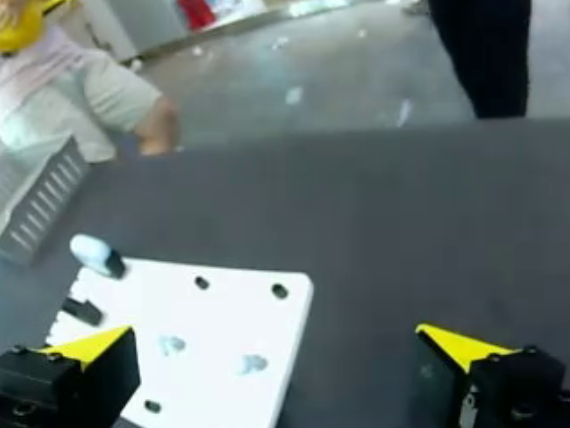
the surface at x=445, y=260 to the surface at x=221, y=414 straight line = 203 mm.
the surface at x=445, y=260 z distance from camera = 268 mm.
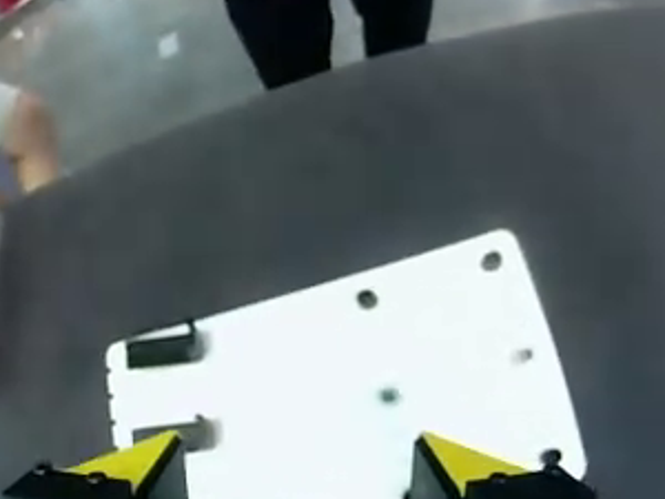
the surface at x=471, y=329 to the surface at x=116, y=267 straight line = 274 mm.
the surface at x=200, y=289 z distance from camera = 325 mm.
